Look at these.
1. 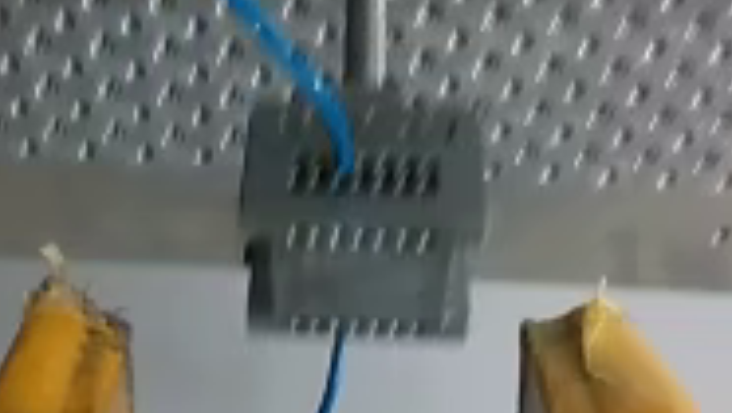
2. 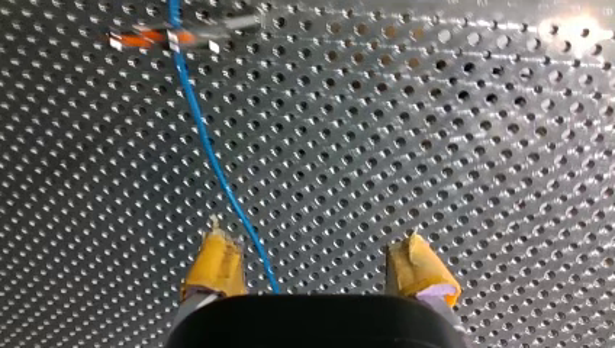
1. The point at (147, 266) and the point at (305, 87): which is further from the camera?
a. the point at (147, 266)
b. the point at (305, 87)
a
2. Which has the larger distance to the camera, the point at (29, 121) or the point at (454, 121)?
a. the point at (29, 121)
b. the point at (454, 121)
a
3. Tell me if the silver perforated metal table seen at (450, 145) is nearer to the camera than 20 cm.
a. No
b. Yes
a
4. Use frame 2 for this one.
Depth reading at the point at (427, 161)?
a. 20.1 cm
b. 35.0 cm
b
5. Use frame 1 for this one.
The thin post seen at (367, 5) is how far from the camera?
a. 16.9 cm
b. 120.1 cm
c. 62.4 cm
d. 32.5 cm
d
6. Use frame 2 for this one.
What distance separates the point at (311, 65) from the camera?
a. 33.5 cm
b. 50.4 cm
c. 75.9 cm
a
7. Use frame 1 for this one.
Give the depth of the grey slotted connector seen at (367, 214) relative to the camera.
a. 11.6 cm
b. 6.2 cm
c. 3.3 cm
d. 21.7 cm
d
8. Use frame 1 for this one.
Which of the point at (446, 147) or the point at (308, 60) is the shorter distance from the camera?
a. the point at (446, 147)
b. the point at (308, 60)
a
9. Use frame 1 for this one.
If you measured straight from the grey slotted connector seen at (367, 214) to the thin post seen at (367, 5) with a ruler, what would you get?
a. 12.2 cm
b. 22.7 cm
a
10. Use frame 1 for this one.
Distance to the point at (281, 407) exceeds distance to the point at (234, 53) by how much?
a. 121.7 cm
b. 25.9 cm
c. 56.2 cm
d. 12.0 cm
c
